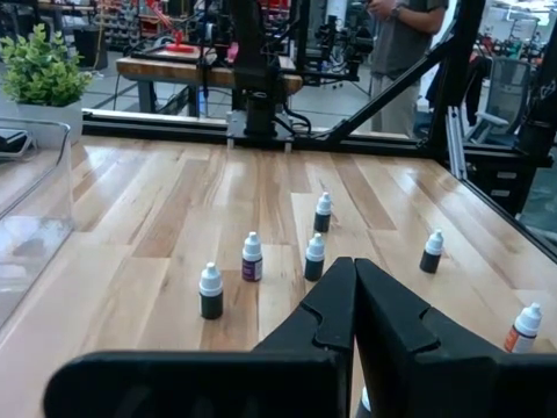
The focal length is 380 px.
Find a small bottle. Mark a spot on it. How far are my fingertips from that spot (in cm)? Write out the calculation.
Where the fingertips would meet: pixel (359, 278), depth ≈ 11.0 cm
Small bottle: pixel (253, 245), depth ≈ 35.1 cm
Ahead = object depth - fingertip depth = 35.1 - 11.0 = 24.1 cm
Right of the fingertips ≈ -7.6 cm
Down from the fingertips ≈ 1.1 cm
Total distance = sqrt(ahead^2 + right^2 + down^2) = sqrt(24.1^2 + (-7.6)^2 + 1.1^2) = 25.3 cm
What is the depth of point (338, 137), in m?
0.736
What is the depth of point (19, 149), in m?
0.542
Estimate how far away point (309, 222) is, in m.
0.482
